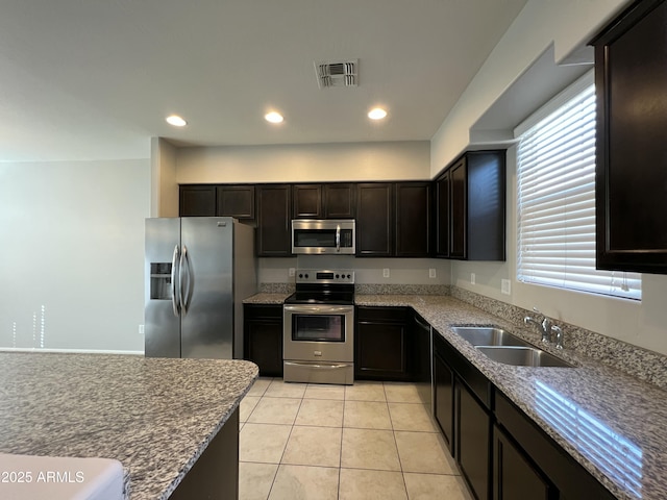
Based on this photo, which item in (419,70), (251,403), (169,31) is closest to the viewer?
(169,31)

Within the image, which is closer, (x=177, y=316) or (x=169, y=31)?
(x=169, y=31)

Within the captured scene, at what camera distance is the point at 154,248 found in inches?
114

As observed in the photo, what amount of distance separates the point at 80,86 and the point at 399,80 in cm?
245

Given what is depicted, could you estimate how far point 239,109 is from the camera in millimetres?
2535

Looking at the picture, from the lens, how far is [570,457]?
83 centimetres

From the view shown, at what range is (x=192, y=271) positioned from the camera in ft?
9.31

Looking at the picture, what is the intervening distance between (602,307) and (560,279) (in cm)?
38

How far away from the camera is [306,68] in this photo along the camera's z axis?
1.95 metres

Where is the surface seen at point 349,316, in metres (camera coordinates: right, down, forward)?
(0.17, 0.69, 2.94)

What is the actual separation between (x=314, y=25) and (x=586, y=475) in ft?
7.22

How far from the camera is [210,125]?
2857 mm

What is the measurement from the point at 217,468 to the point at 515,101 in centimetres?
247

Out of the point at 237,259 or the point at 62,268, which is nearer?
the point at 237,259

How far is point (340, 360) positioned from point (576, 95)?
2.77m

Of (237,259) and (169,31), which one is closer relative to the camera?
(169,31)

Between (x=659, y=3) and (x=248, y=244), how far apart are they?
3159 mm

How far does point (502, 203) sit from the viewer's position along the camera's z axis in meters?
2.33

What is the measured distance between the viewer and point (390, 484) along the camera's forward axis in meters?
1.72

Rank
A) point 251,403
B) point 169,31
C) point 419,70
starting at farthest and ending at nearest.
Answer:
point 251,403 → point 419,70 → point 169,31

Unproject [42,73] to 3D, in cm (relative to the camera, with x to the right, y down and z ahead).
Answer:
(-207, -126, 200)

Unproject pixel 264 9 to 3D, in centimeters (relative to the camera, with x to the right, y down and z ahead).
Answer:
(-37, -127, 148)

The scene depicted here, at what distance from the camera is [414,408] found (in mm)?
2521
